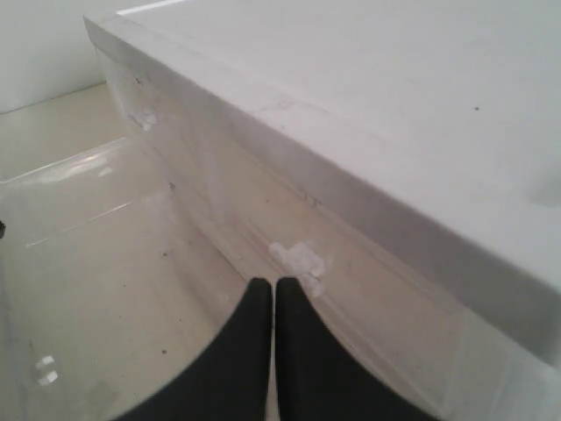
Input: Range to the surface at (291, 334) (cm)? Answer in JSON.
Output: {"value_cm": 8.6}
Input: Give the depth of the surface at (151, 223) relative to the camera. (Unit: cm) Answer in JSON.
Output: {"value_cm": 46.4}
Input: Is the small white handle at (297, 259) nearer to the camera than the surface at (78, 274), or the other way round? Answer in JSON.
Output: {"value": "small white handle at (297, 259)"}
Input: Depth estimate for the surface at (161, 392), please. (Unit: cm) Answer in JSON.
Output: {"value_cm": 6.6}
